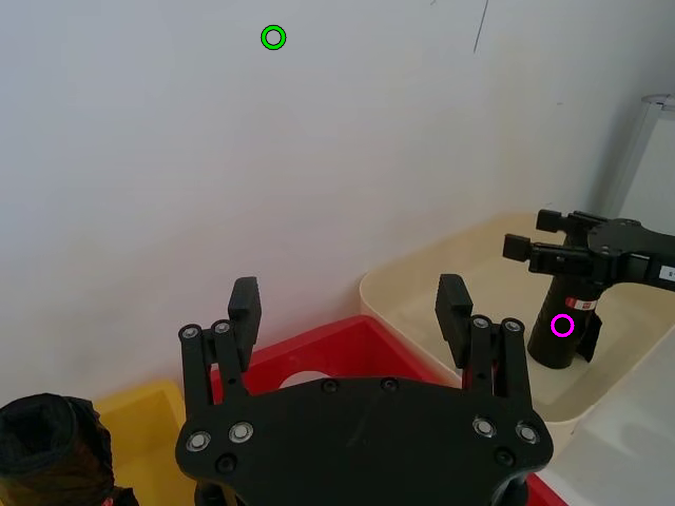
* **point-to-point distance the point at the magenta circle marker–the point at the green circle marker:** 15.2 inches
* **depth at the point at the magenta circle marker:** 16.9 inches
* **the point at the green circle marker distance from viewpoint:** 11.6 inches
